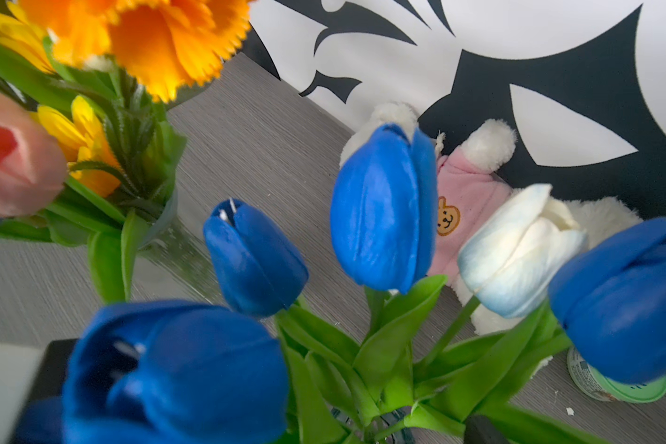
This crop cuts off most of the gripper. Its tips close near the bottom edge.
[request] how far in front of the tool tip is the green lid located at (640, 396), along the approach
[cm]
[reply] 14.0 cm forward.
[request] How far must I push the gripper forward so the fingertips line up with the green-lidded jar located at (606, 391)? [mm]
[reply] Approx. 153 mm.
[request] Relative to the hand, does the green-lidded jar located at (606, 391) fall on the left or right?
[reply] From what I can see, right.
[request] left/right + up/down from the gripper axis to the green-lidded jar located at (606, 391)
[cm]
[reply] Move the gripper 22.9 cm right and 16.0 cm down.
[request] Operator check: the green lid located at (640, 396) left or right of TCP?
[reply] The answer is right.
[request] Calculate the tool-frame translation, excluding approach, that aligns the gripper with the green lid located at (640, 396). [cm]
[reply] In the gripper's own frame, pointing the fingers straight at the green lid located at (640, 396) calls for a shift of 25.0 cm right and 15.2 cm down.
